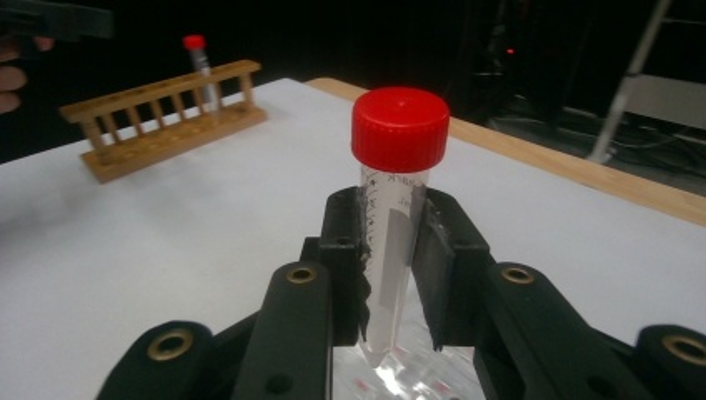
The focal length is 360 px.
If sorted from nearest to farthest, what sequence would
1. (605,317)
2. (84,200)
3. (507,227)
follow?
(605,317) → (507,227) → (84,200)

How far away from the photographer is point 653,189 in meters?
0.417

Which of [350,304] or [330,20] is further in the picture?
[330,20]

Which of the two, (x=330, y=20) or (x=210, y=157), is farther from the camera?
(x=330, y=20)

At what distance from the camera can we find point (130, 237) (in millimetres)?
345

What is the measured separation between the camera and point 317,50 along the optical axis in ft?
5.273

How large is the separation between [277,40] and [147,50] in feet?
1.675

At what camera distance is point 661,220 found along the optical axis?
0.342 m

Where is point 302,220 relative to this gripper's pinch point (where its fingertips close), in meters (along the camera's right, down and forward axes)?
(-0.059, 0.015, 0.248)

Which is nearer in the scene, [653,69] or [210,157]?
[210,157]

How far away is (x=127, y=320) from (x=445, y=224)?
0.923 feet

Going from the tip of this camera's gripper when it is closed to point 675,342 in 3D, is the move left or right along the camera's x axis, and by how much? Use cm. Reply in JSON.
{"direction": "right", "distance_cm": 4.3}

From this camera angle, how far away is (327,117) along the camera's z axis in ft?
1.829

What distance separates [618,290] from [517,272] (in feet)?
0.915

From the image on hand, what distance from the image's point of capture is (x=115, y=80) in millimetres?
1046

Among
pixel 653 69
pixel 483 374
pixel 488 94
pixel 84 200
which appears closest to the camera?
pixel 483 374

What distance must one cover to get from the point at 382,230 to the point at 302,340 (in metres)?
0.034

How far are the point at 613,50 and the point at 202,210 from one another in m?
2.020

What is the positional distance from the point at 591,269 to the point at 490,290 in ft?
0.951

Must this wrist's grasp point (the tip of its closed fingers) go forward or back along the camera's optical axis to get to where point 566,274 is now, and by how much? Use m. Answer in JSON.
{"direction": "forward", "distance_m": 0.182}

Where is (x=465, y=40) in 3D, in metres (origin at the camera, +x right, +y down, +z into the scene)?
(0.453, -0.635, 1.445)

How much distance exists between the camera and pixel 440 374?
0.750 feet

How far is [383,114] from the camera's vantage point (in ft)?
0.214

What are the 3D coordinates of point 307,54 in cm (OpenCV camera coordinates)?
(-19.7, -63.3, 157.6)

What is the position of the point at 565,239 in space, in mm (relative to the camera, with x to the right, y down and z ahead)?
(193, 36, 327)

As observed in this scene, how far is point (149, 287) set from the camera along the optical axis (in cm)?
29.6

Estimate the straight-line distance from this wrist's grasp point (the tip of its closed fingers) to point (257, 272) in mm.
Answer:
221
